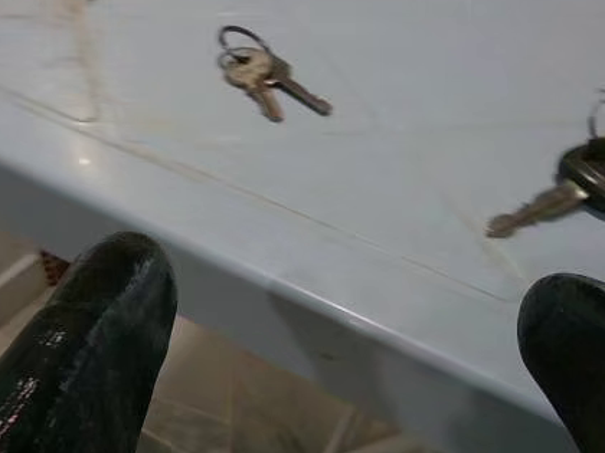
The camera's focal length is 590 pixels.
- What distance separates the surface at (x=502, y=296) from the camera? I need it in centimetres. Round it.
- 18 centimeters
- Could you work out the distance between the surface at (x=72, y=49) and the surface at (x=166, y=88)? I need it in centimetres. Round it.
- 6 centimeters
- Can you tell me whether the surface at (x=464, y=38) or the surface at (x=120, y=246) is closer to the camera?
- the surface at (x=120, y=246)
